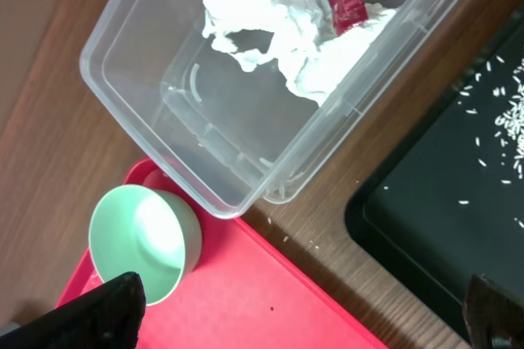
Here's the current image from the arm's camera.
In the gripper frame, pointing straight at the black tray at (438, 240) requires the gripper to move down.
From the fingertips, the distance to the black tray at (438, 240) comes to 22 centimetres.
